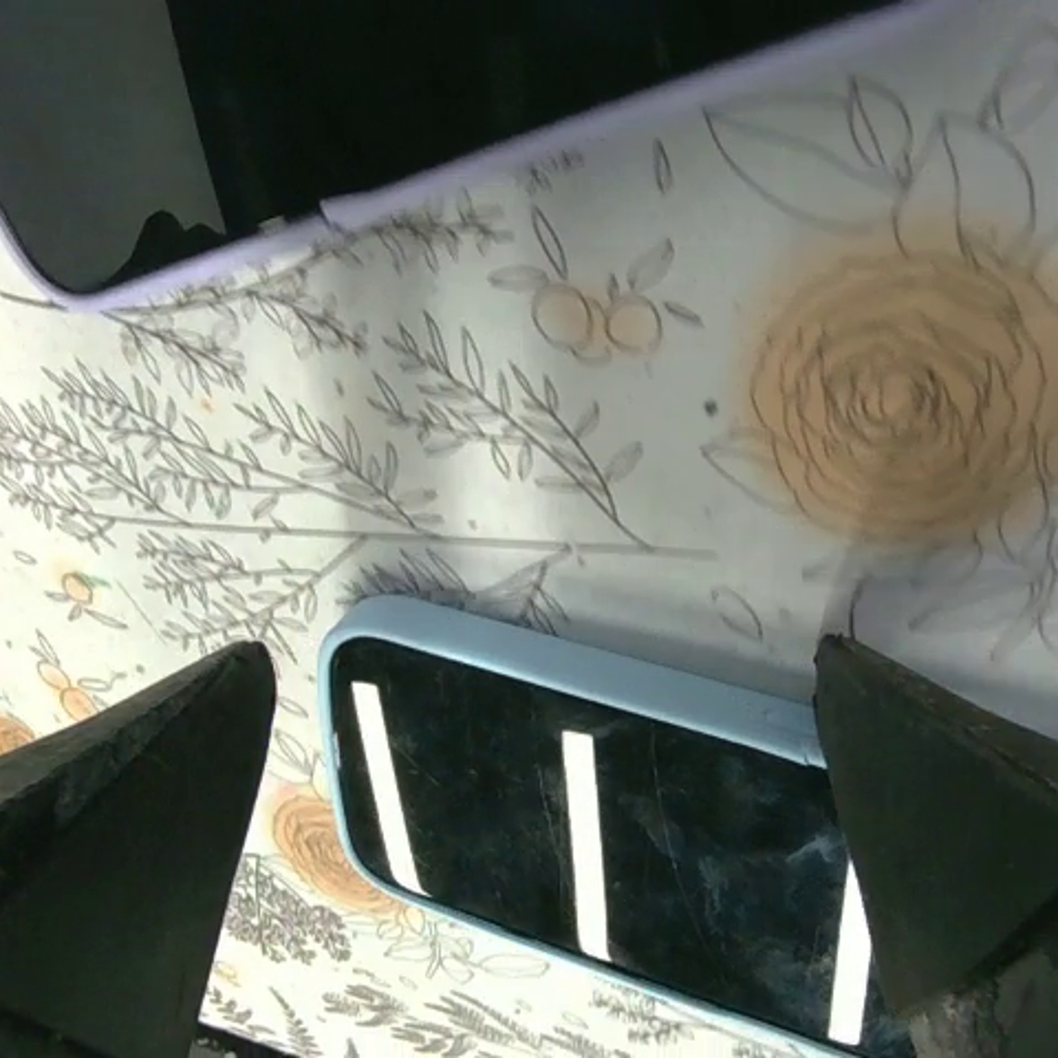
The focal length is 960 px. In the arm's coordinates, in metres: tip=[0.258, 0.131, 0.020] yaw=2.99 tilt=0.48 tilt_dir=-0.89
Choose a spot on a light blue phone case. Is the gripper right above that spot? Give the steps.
Light blue phone case: at (684, 699)
Where the gripper would land: (579, 595)
Offset right in the image ≈ 0.020 m
Offset up in the image ≈ -0.012 m
Image right, in the arm's axes = (cos(yaw), sin(yaw)) = (cos(2.99), sin(2.99)) = (-0.989, 0.151)
Image up, in the arm's axes = (-sin(yaw), cos(yaw)) = (-0.151, -0.989)
Move = offset right × image right + offset up × image up = 0.020 × (-0.989, 0.151) + (-0.012) × (-0.151, -0.989) = (-0.018, 0.015) m
New position = tip + move = (0.258, 0.131) + (-0.018, 0.015) = (0.240, 0.146) m
Length of the move = √((-0.018)² + 0.015²) = 0.023 m
Lined up (within 0.02 m)? 0.023 ≥ 0.02, so no
